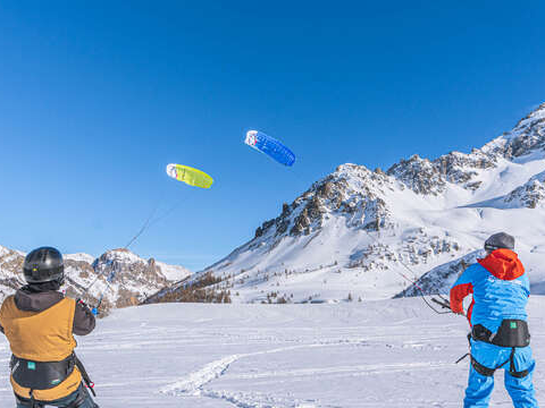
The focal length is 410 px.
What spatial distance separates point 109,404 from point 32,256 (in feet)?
15.2

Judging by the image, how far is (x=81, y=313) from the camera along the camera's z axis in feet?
13.0

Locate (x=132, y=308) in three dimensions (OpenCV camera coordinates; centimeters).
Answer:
(-1284, 959, 3735)

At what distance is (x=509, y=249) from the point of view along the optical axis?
205 inches

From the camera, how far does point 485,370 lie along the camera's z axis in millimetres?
4991

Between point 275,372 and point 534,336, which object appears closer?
point 275,372

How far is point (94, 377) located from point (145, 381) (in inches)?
61.1

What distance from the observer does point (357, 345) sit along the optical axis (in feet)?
51.1

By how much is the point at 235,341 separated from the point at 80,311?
14.5m

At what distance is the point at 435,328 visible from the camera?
20.5m

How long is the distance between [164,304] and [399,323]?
24.0 meters

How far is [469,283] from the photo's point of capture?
5.34 metres

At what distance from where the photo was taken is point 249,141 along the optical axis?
65.0 feet

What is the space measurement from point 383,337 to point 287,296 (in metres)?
62.2

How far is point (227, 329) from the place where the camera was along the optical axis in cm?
2395

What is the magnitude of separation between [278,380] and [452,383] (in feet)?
11.9

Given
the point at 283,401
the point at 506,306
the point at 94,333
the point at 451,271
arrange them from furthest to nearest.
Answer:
1. the point at 451,271
2. the point at 94,333
3. the point at 283,401
4. the point at 506,306

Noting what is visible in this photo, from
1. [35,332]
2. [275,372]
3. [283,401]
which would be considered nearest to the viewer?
[35,332]

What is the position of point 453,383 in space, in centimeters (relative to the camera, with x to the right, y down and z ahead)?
(372, 370, 850)

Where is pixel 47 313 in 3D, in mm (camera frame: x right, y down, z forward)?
(-2053, 996, 3708)

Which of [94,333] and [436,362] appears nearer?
[436,362]

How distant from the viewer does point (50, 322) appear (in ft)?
12.2

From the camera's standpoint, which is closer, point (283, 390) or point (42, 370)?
point (42, 370)
